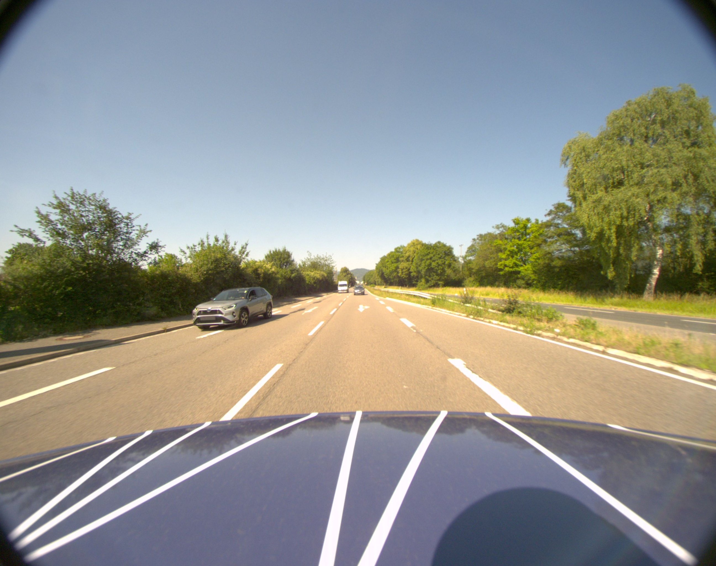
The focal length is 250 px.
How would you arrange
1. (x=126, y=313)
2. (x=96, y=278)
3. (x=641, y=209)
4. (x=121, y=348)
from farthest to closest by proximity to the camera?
(x=641, y=209)
(x=126, y=313)
(x=96, y=278)
(x=121, y=348)

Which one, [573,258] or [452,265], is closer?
[573,258]

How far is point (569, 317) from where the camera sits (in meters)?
12.8

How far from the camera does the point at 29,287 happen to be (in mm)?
8540

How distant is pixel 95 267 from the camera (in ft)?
33.6

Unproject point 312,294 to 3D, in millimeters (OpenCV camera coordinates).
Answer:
(-7663, 1470, 40944)

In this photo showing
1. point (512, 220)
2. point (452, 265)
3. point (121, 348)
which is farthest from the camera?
point (452, 265)

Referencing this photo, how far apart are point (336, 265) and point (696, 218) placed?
2047 inches

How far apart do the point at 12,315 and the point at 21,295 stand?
26.8 inches

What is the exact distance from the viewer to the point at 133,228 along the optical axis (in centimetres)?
1135

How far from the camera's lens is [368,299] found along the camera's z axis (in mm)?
27350

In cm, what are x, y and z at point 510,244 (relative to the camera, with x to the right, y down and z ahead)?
(2487, -674, 4131)

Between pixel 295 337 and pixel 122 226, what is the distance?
31.4 feet

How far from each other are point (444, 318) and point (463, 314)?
35.4 inches

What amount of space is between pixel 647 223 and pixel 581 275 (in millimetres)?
13868

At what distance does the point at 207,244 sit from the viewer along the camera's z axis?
792 inches

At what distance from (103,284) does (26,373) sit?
19.2ft

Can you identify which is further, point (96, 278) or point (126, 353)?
point (96, 278)

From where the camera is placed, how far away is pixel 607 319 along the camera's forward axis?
12.1m

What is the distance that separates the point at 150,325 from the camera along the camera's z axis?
11.5m

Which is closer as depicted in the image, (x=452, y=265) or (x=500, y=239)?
(x=500, y=239)

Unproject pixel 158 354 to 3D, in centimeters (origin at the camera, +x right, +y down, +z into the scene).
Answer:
(-561, 190, 701)

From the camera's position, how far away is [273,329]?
10377 mm
